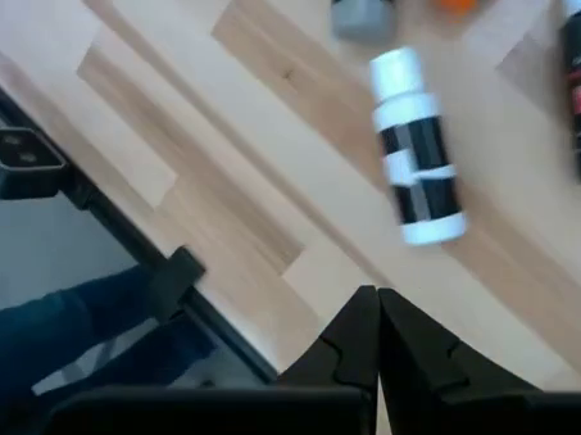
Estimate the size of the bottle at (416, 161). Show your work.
Physical size: about 9.8 cm
Opposite edges: (388, 51), (438, 241)
Size in pixels = sqrt((438 - 388)^2 + (241 - 51)^2) = 196 px
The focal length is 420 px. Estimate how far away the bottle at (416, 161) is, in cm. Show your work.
Distance from the camera = focal length * physical size / size in pixels = 420 * 9.8 / 196 = 21.0 cm
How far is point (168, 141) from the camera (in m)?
0.286
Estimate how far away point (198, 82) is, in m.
0.273
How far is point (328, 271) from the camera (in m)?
0.266
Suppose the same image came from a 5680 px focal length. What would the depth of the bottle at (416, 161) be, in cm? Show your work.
Distance from the camera = focal length * physical size / size in pixels = 5680 * 9.8 / 196 = 284.0 cm
